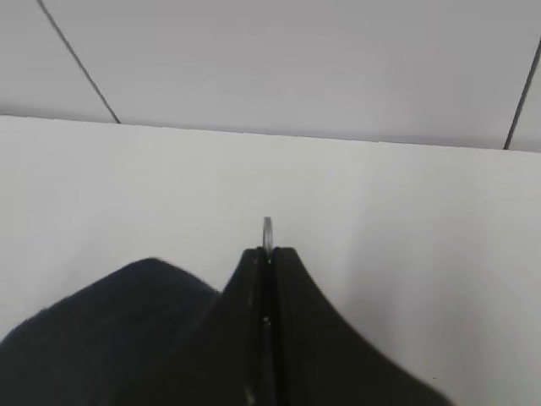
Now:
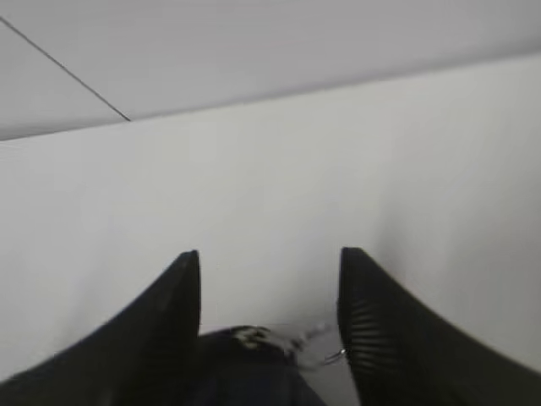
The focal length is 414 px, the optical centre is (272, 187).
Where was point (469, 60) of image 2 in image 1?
[421, 145]
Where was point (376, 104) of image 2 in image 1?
[353, 163]
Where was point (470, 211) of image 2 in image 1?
[421, 254]
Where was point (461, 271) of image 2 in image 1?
[414, 296]
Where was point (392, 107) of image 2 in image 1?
[365, 168]
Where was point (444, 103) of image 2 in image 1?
[404, 173]
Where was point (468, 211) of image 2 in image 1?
[420, 254]
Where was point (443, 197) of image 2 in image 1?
[402, 241]
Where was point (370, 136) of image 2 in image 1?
[348, 186]
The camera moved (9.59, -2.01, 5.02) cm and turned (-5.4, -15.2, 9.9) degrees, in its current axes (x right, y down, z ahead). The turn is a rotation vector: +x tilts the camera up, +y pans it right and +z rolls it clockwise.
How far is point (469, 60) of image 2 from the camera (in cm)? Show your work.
Match in image 1: (421, 145)
Lens distortion: small
With the camera's turn undone = (421, 145) rotated by (5.4, 15.2, -9.9) degrees = (550, 56)
Shift in x = 550 - 469 = 81 px
Pixels from centre = 550 - 272 = 278 px
Depth = (focal length * move right - pixels from centre * move ahead) / shift = (414 * 9.59 - 278 * 5.02) / 81 = (3970.26 - 1395.56) / 81 = 2574.7 / 81 = 31.8 cm
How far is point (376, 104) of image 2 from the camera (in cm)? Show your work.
Match in image 1: (353, 163)
Lens distortion: small
With the camera's turn undone = (353, 163) rotated by (5.4, 15.2, -9.9) degrees = (468, 94)
Shift in x = 468 - 376 = 92 px
Pixels from centre = 468 - 272 = 196 px
Depth = (focal length * move right - pixels from centre * move ahead) / shift = (414 * 9.59 - 196 * 5.02) / 92 = (3970.26 - 983.92) / 92 = 2986.34 / 92 = 32.5 cm
